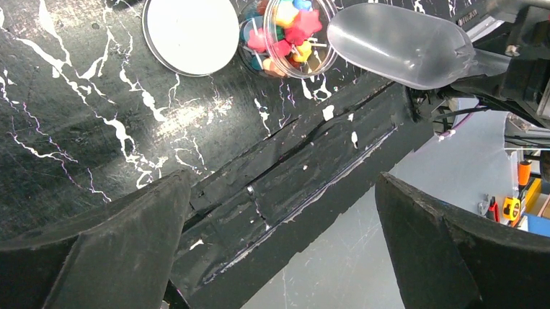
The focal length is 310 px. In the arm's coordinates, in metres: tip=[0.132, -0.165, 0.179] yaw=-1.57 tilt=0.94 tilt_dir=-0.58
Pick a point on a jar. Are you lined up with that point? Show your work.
Jar: pixel (286, 50)
Where the gripper would land if lowered vertically: (172, 137)
Error right in the image ≈ 0.096 m
Error up in the image ≈ 0.080 m
Image right, in the arm's axes = (cos(yaw), sin(yaw)) = (cos(-1.57), sin(-1.57)) = (0.001, -1.000)
Image up, in the arm's axes = (-sin(yaw), cos(yaw)) = (1.000, 0.001)
Move = error right × image right + error up × image up = 0.096 × (0.001, -1.000) + 0.080 × (1.000, 0.001) = (0.080, -0.096) m
Goal = tip + move = (0.132, -0.165) + (0.080, -0.096) = (0.212, -0.261) m
Length of the move = √(0.080² + (-0.096)²) = 0.125 m
Lined up (within 0.02 m)? 0.125 ≥ 0.02, so no
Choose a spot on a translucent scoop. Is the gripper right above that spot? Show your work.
Translucent scoop: pixel (407, 45)
Where the gripper would land if lowered vertically: (172, 137)
Error right in the image ≈ 0.154 m
Error up in the image ≈ 0.080 m
Image right, in the arm's axes = (cos(yaw), sin(yaw)) = (cos(-1.57), sin(-1.57)) = (0.001, -1.000)
Image up, in the arm's axes = (-sin(yaw), cos(yaw)) = (1.000, 0.001)
Move = error right × image right + error up × image up = 0.154 × (0.001, -1.000) + 0.080 × (1.000, 0.001) = (0.080, -0.154) m
Goal = tip + move = (0.132, -0.165) + (0.080, -0.154) = (0.212, -0.319) m
Length of the move = √(0.080² + (-0.154)²) = 0.174 m
Lined up (within 0.02 m)? 0.174 ≥ 0.02, so no
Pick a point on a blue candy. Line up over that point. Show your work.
Blue candy: pixel (301, 3)
Where the gripper would land if lowered vertically: (172, 137)
Error right in the image ≈ 0.107 m
Error up in the image ≈ 0.123 m
Image right, in the arm's axes = (cos(yaw), sin(yaw)) = (cos(-1.57), sin(-1.57)) = (0.001, -1.000)
Image up, in the arm's axes = (-sin(yaw), cos(yaw)) = (1.000, 0.001)
Move = error right × image right + error up × image up = 0.107 × (0.001, -1.000) + 0.123 × (1.000, 0.001) = (0.123, -0.107) m
Goal = tip + move = (0.132, -0.165) + (0.123, -0.107) = (0.255, -0.272) m
Length of the move = √(0.123² + (-0.107)²) = 0.163 m
Lined up before the move (within 0.02 m)? 0.163 ≥ 0.02, so no
